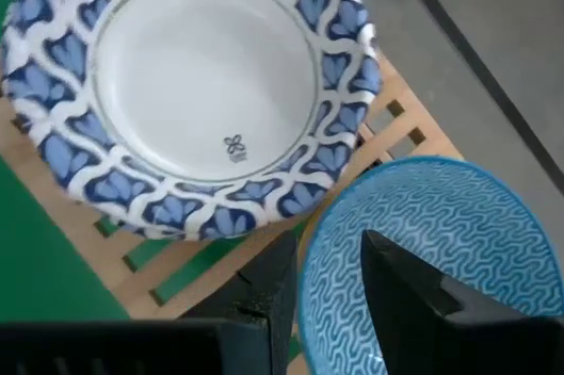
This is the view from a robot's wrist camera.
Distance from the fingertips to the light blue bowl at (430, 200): 90 millimetres.
